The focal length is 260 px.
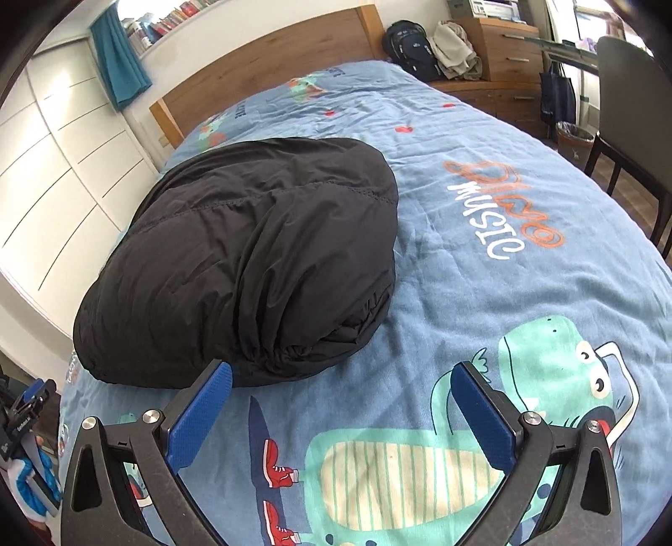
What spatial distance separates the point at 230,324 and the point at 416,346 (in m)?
0.15

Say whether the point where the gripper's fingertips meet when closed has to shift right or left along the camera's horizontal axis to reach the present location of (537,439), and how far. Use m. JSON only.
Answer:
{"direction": "right", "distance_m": 0.055}

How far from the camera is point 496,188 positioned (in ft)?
0.93

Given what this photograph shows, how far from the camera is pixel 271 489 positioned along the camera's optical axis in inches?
6.41

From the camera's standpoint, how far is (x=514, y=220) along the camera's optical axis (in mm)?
248

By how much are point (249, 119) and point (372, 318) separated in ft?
4.02

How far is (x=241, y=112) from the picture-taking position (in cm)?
103.5

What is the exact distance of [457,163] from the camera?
340mm

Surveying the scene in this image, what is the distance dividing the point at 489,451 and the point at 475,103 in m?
1.60

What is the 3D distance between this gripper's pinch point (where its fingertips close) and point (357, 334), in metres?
0.06

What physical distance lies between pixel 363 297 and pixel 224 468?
20.8 centimetres

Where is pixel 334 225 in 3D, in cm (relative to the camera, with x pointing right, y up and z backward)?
(-0.5, 4.4, -18.4)

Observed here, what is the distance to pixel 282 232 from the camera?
0.567 feet

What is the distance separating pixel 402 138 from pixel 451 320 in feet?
1.37

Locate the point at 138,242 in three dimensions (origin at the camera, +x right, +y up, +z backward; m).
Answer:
(-0.222, 0.048, -0.215)

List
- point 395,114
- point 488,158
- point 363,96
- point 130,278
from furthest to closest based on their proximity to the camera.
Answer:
1. point 363,96
2. point 395,114
3. point 488,158
4. point 130,278

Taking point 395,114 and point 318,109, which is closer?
point 395,114

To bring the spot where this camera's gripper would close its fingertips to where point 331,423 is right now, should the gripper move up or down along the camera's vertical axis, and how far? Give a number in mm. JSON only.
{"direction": "down", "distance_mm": 74}

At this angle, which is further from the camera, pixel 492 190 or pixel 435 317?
pixel 492 190

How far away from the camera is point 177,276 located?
0.19 metres

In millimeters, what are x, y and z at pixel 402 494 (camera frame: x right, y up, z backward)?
(44, -152, -140)

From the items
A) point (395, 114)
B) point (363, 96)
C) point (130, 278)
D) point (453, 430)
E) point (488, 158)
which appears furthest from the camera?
point (363, 96)

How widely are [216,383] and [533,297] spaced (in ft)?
0.82

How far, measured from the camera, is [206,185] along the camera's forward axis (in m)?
0.26

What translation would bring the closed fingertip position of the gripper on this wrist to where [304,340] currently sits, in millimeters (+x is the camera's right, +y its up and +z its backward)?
(-25, 1, -36)

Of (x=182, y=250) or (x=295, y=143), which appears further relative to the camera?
(x=295, y=143)

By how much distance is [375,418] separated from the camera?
18.2 cm
